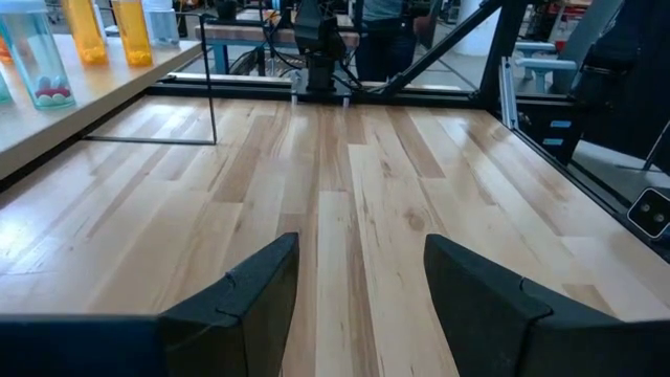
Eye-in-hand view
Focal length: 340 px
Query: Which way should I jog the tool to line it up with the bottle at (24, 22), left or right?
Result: left
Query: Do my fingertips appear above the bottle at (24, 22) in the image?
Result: no
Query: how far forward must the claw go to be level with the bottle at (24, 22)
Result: 11.6 centimetres
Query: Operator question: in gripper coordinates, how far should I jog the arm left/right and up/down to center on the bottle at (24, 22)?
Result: left: 18.9 centimetres, then up: 8.0 centimetres
